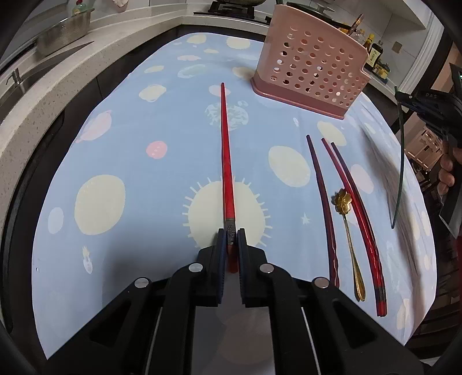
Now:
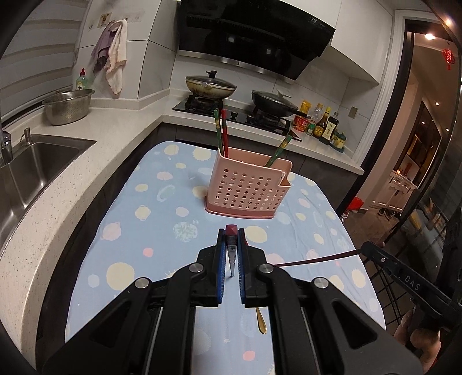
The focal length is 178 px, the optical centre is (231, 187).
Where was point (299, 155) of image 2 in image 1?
hidden
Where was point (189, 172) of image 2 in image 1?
[224, 56]
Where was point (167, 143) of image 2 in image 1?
[191, 34]
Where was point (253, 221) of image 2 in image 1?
[323, 118]
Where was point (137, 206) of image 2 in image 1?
[144, 86]
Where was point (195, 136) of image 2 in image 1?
hidden
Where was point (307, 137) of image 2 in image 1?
hidden
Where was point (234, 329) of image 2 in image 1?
hidden
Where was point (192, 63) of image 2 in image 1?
out of view
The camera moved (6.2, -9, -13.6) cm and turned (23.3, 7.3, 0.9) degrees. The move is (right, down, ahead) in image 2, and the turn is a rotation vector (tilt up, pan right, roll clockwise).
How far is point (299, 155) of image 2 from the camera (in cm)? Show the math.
Match in image 1: hidden, so can't triangulate
Depth ≈ 91.9 cm
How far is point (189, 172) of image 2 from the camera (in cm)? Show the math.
Match in image 1: (224, 56)
Lens distortion: too large to triangulate
Depth ≈ 51.0 cm
